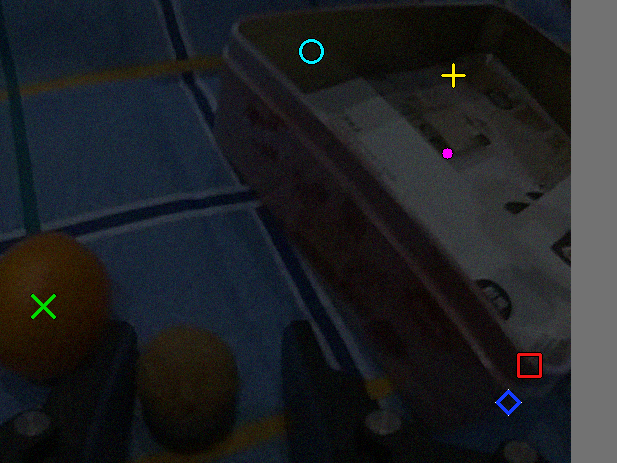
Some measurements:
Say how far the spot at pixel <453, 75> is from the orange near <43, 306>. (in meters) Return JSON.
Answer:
{"answer_m": 0.248}
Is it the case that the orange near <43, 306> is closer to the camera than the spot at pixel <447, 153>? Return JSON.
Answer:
{"answer": true}
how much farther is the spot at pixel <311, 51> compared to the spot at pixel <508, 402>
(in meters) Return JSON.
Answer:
{"answer_m": 0.089}
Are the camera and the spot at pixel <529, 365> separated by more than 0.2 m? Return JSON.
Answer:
{"answer": false}
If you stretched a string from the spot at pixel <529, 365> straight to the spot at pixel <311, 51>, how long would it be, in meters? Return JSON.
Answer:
{"answer_m": 0.149}
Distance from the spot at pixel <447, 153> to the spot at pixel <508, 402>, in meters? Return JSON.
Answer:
{"answer_m": 0.132}
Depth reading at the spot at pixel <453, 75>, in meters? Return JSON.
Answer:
{"answer_m": 0.255}
